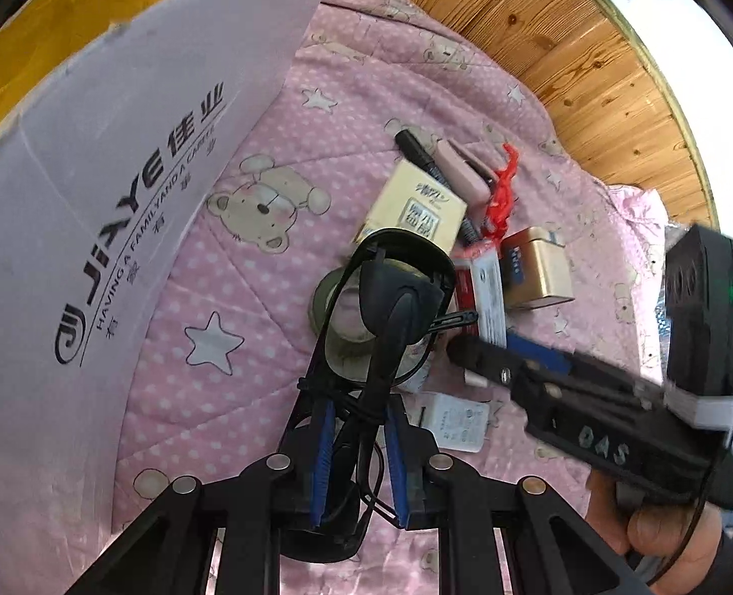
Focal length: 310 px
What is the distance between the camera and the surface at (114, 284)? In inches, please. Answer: ~3 in
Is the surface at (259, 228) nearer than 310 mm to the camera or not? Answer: Yep
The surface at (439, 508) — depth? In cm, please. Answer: ~6 cm
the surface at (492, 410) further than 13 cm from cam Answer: Yep
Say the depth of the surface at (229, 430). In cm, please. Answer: ~12 cm
